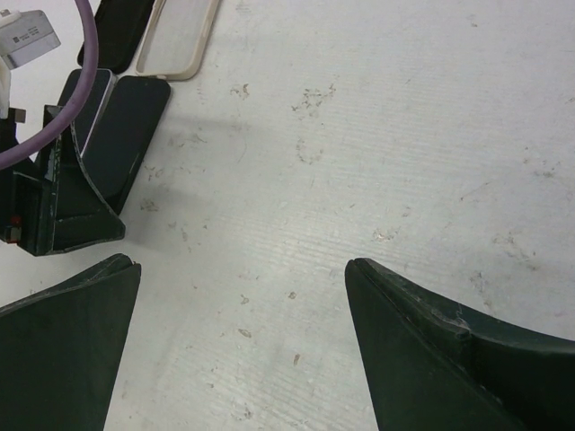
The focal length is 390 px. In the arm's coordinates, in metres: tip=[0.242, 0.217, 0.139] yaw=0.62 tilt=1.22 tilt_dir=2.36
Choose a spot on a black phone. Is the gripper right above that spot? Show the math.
Black phone: pixel (114, 20)
Spot straight below the gripper: (323, 297)
Error right in the picture ≈ -0.222 m
Error up in the picture ≈ 0.322 m
Picture right, in the arm's axes = (cos(yaw), sin(yaw)) = (cos(0.62), sin(0.62)) = (0.814, 0.581)
Picture up, in the arm's axes = (-sin(yaw), cos(yaw)) = (-0.581, 0.814)
Move = error right * picture right + error up * picture up = -0.222 * (0.814, 0.581) + 0.322 * (-0.581, 0.814) = (-0.368, 0.133) m
Goal = tip + move = (0.242, 0.217) + (-0.368, 0.133) = (-0.126, 0.350) m
Distance to move = sqrt((-0.368)^2 + 0.133^2) = 0.391 m
Lined up (within 0.02 m)? 0.391 >= 0.02, so no
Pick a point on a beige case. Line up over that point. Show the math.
Beige case: pixel (180, 22)
Spot straight below the gripper: (323, 297)
Error right in the picture ≈ -0.135 m
Error up in the picture ≈ 0.291 m
Picture right, in the arm's axes = (cos(yaw), sin(yaw)) = (cos(0.62), sin(0.62)) = (0.814, 0.581)
Picture up, in the arm's axes = (-sin(yaw), cos(yaw)) = (-0.581, 0.814)
Move = error right * picture right + error up * picture up = -0.135 * (0.814, 0.581) + 0.291 * (-0.581, 0.814) = (-0.279, 0.158) m
Goal = tip + move = (0.242, 0.217) + (-0.279, 0.158) = (-0.037, 0.375) m
Distance to move = sqrt((-0.279)^2 + 0.158^2) = 0.321 m
Lined up to begin with (within 0.02 m)? 0.321 >= 0.02, so no
